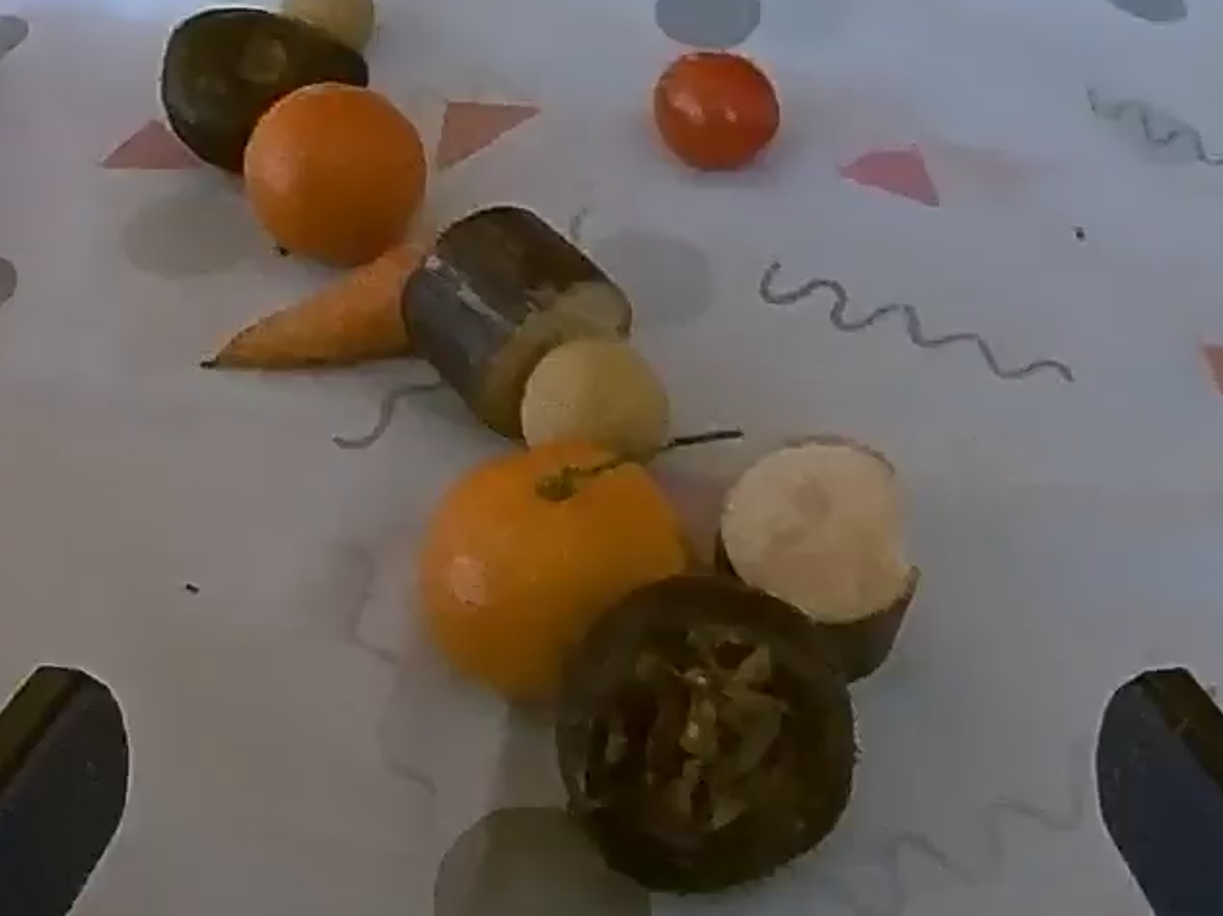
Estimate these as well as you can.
Comparing closeness to the camera, which of these claims is a mistake: the carrot is nearer or the dark wrinkled fruit at pixel (706, 724) is nearer?

the carrot is nearer

Shove the dark wrinkled fruit at pixel (706, 724) toward the carrot: does it go left or right in this picture?

left

Starting at the camera, which would the arm touch after the longer straight move, the dark wrinkled fruit at pixel (706, 724) or the carrot?

the carrot

Would a robot be mistaken if it reported that the carrot appears left of the dark wrinkled fruit at pixel (706, 724) in the camera image?

no

